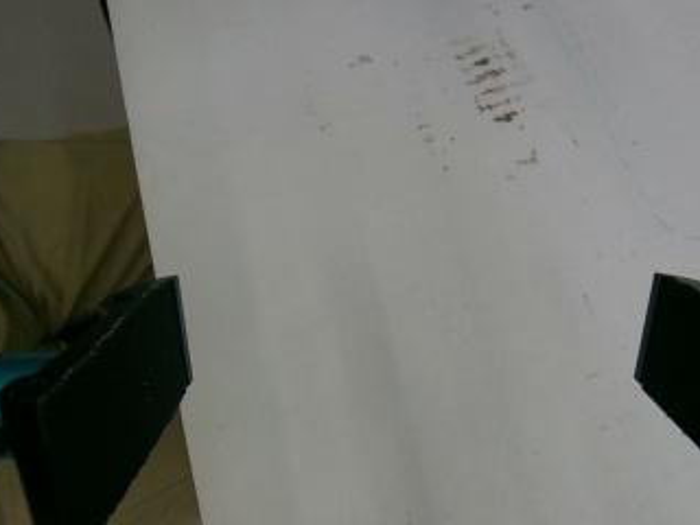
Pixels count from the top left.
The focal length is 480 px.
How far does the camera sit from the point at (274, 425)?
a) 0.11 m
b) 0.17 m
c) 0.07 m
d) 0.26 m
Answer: d
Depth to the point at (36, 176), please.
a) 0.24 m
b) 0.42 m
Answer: b
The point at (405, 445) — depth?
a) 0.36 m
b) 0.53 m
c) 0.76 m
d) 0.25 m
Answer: d
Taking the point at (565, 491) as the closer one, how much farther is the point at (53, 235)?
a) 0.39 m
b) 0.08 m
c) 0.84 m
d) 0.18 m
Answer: d
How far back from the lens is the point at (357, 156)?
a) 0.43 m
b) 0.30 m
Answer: b
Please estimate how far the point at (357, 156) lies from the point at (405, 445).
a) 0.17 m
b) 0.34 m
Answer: a
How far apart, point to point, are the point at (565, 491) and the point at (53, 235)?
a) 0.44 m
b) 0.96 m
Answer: a
